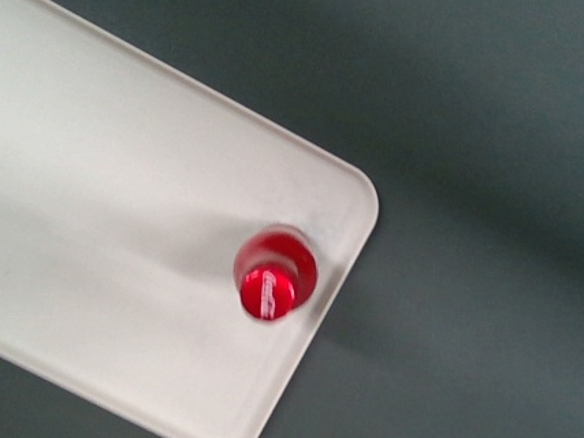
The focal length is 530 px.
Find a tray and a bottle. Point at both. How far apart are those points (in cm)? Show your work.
Tray: pixel (59, 196), depth ≈ 42.0 cm
Bottle: pixel (275, 264), depth ≈ 25.5 cm
Offset across the image ≈ 18.9 cm
Depth offset = 42.0 - 25.5 = 16.5 cm
Straight-line distance = sqrt(offset across the image^2 + depth offset^2) = sqrt(18.9^2 + 16.5^2) = 25.1 cm
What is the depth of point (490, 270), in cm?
43.6
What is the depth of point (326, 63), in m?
0.411
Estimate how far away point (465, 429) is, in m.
0.455
